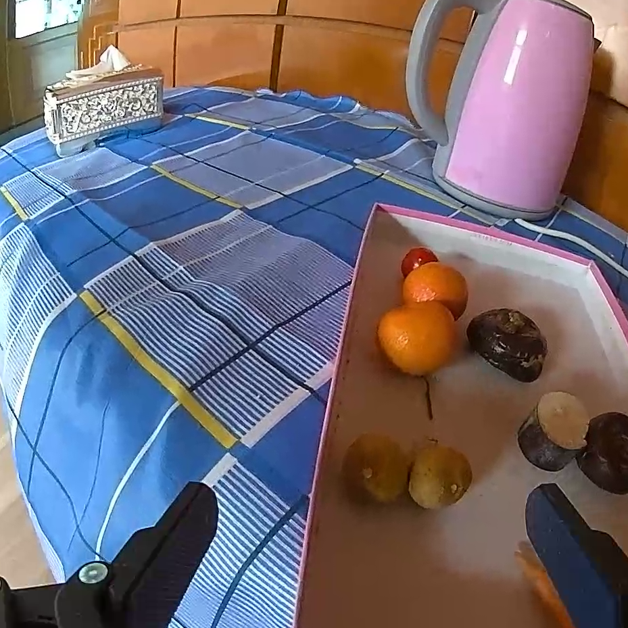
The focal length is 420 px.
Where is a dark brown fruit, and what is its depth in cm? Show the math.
Position in the image: (507, 338)
Endpoints: (474, 317), (543, 363)
Apparent size = sqrt((543 - 474)^2 + (363 - 317)^2) = 83 px
Real size ≈ 4.8 cm
Distance = focal length * real size / apparent size = 420 * 4.8 / 83 = 24.3 cm
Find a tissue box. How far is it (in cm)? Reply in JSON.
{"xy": [82, 109], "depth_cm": 36.7}
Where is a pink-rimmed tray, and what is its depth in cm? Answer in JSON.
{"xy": [416, 612], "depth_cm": 14.0}
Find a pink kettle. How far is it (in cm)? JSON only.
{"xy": [507, 133], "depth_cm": 33.5}
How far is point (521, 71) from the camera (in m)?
0.29
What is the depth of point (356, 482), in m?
0.16
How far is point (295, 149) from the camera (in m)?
0.44
